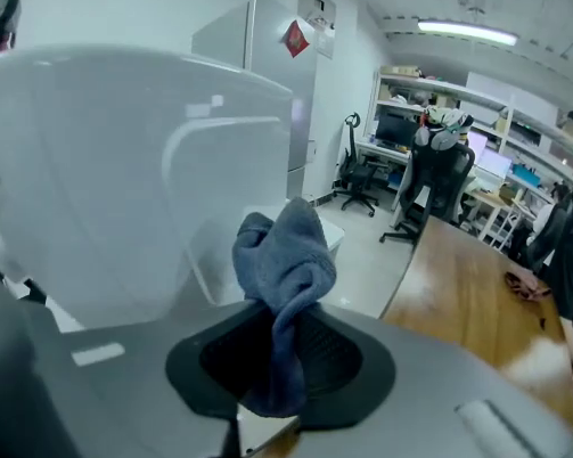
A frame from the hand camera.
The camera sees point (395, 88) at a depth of 2.0 m.
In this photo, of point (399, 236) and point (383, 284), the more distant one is point (399, 236).
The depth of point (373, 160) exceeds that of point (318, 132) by 0.7 m.
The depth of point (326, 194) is 2.1 m.
